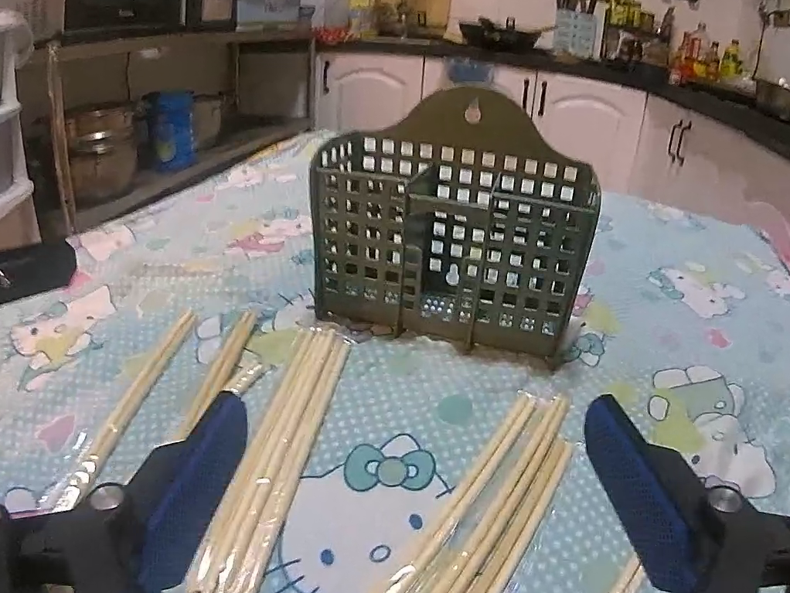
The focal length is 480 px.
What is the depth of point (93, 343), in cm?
27.3
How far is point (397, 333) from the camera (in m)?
0.32
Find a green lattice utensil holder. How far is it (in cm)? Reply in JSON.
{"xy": [499, 229], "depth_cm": 27.7}
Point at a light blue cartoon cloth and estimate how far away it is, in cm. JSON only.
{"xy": [701, 333], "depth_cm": 34.0}
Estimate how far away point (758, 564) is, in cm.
4.9
